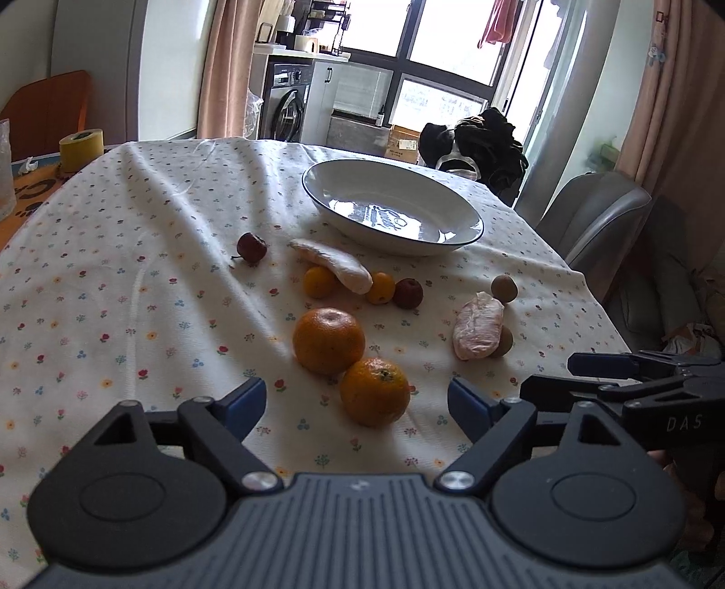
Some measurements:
Question: hey which is further back, the point at (628,247) or the point at (122,280)
A: the point at (122,280)
B: the point at (628,247)
Answer: B

Question: Depth check: which is nearer the camera, the point at (355,253) or the point at (263,187)?
A: the point at (355,253)
B: the point at (263,187)
Answer: A

Question: What distance is the point at (130,183) from the camera at?
A: 51.1 cm
B: 77.6 cm
C: 33.7 cm
D: 22.2 cm
Answer: C

Question: How far from the camera would you say the point at (577,345) is?
A: 29.7 cm
B: 15.4 cm
Answer: A

Question: I need to know if the point at (360,229) is closer than 60 cm to the camera.
A: No
B: Yes
Answer: B

Question: Any idea how far the point at (577,345) is from the point at (628,247)?
A: 115.6 cm
B: 78.3 cm
C: 53.0 cm
Answer: A

